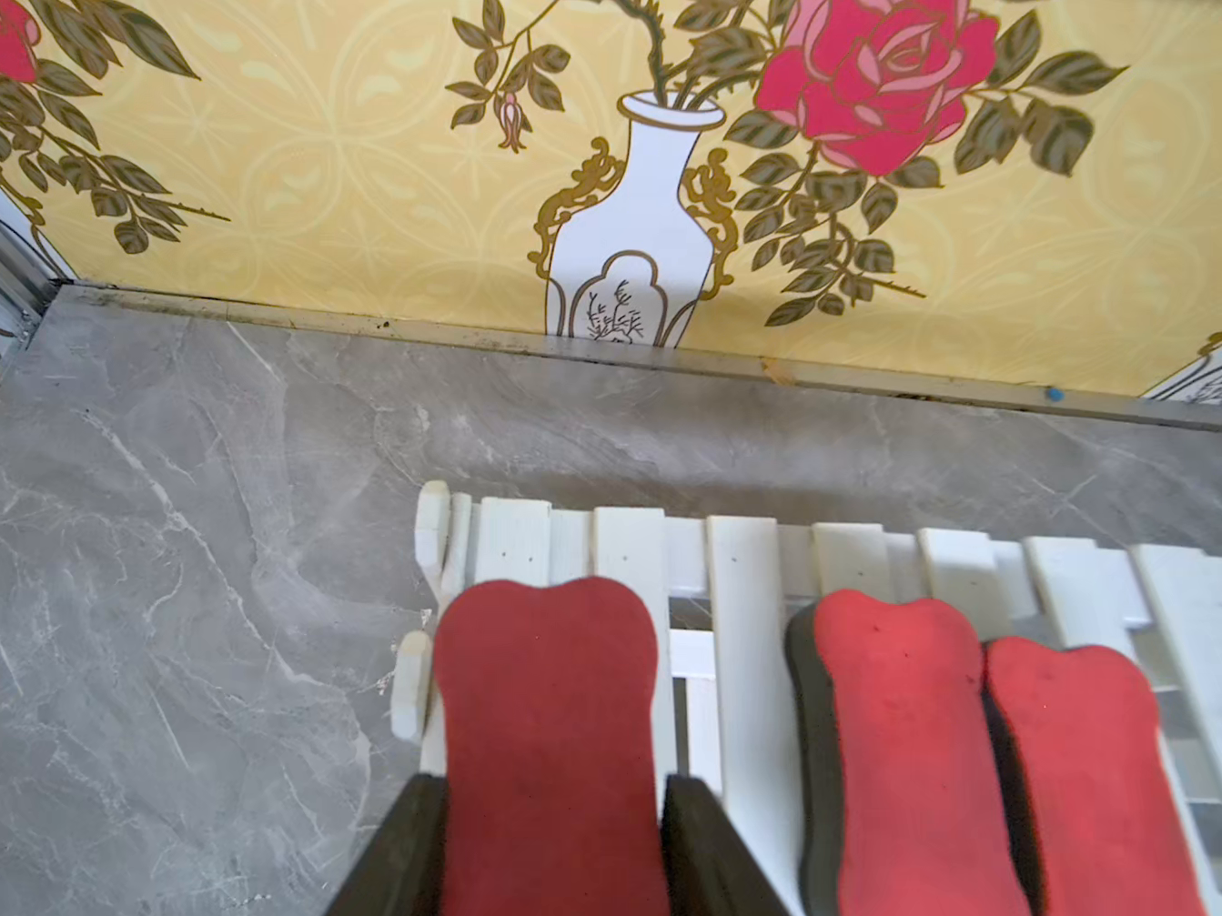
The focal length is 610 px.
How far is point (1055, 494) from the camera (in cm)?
50.1
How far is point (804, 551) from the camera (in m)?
0.173
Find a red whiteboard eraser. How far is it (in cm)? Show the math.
Pixel: (546, 692)
Edge pixels: (447, 802), (655, 802)
Span in the image = 655 − 447 = 208 px
Real span ≈ 2.9 cm
Depth = focal length × real span / span in the image = 610 × 2.9 / 208 = 8.5 cm
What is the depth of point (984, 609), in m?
0.166
